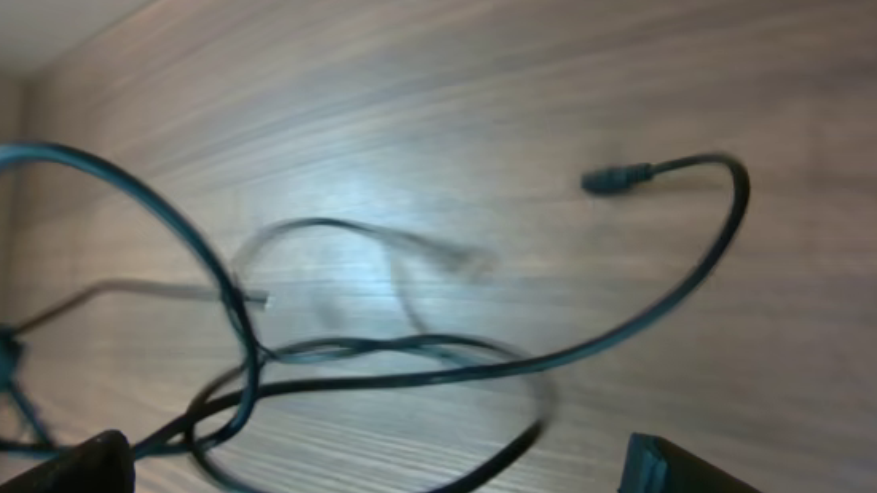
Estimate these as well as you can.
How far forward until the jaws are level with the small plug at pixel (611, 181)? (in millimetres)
~258 mm
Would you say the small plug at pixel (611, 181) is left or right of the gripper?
right
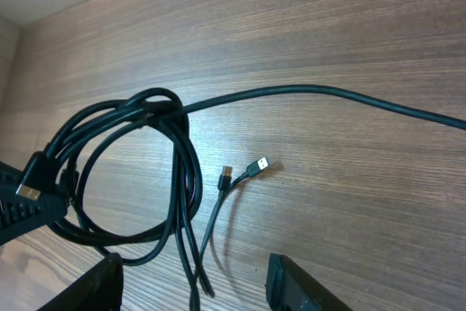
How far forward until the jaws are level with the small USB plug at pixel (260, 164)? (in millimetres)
~267 mm
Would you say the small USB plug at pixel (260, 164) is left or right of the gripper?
right
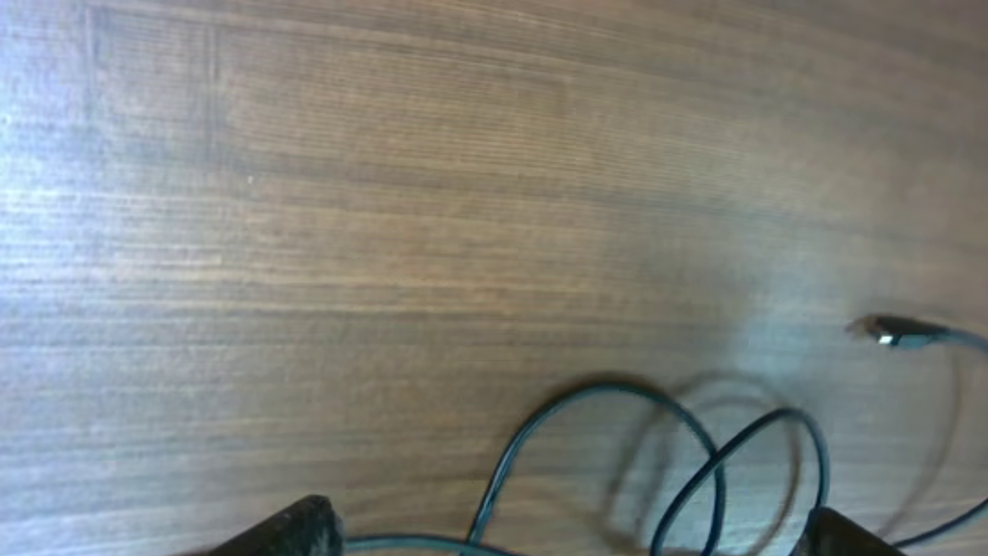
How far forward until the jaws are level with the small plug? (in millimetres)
~229 mm
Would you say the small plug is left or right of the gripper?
right
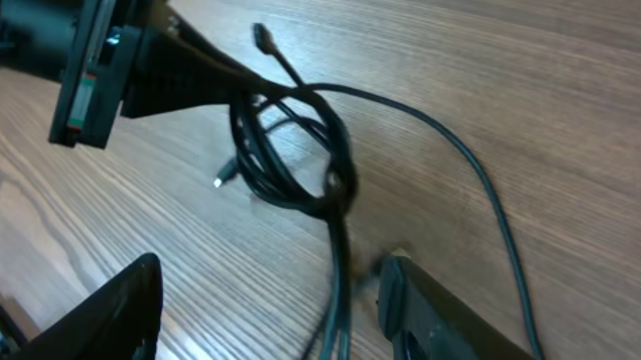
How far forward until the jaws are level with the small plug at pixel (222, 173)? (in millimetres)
~306 mm
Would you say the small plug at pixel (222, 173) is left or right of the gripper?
left
